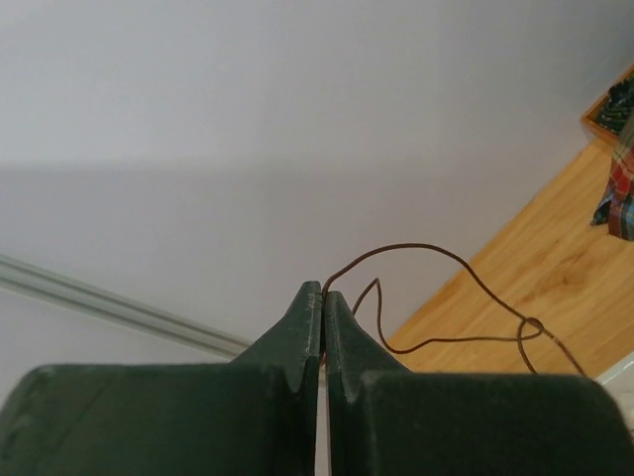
From this vantage point, how far off is the surface at (438, 266)? Answer: 73.7 centimetres
How far back from the lens is the surface at (522, 344)? Answer: 58.8 centimetres
I want to know how far the surface at (154, 195) is from the surface at (346, 172). Answer: 26.8 centimetres
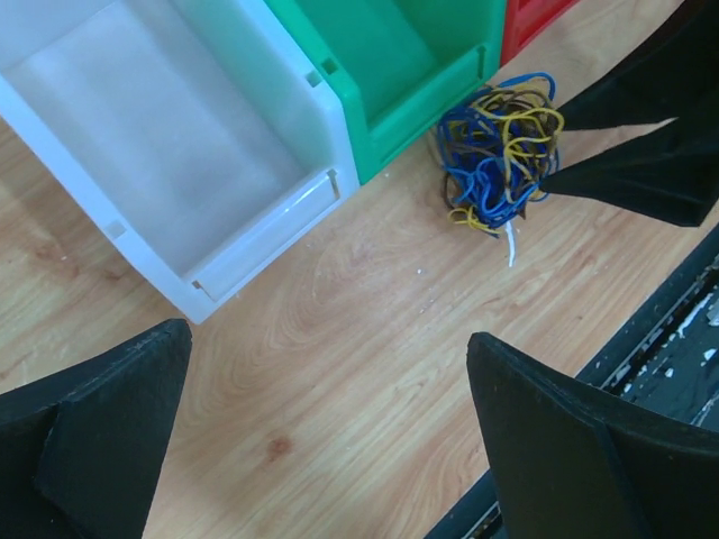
From this vantage point, how far off is the surface at (190, 410)? Answer: 27.7 centimetres
How far back from the lens is the surface at (116, 140)? Answer: 26.6 centimetres
I want to know how far the surface at (274, 395) is from the surface at (230, 84). Answer: 19.0 centimetres
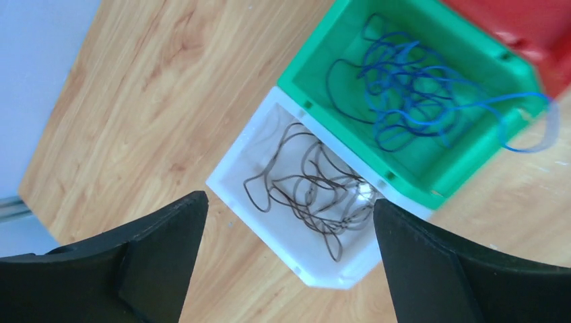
From this vantage point, how far off is the surface at (92, 303)? Answer: 6.5 centimetres
How far back from the lens is the surface at (17, 200)? Answer: 53.3 centimetres
I want to know how far the surface at (73, 131) is from the surface at (92, 303). Answer: 50.3 centimetres
